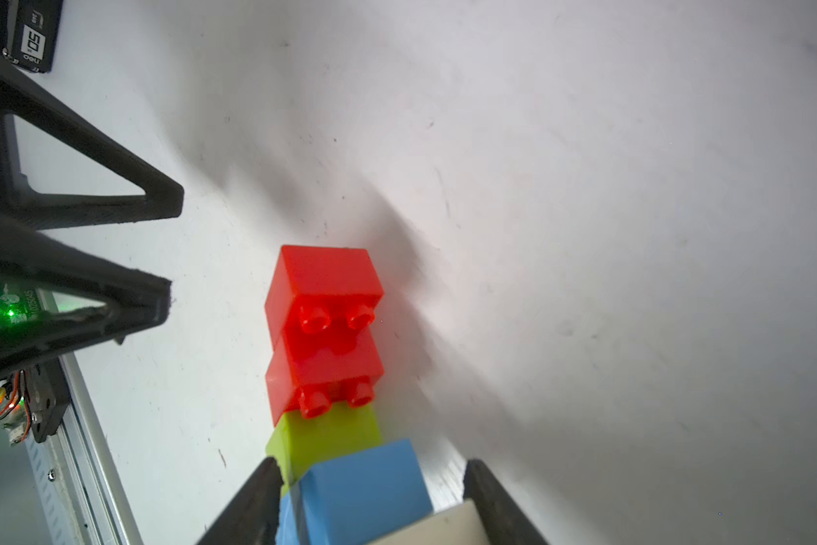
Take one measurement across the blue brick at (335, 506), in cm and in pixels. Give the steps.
True size ≈ 4.2 cm
Edges: (279, 528), (421, 474)
Size in the image = √((421 - 279)² + (528 - 474)²) = 152 px
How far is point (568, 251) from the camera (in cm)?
9.5
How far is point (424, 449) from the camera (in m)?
0.122
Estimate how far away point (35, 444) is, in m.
0.314
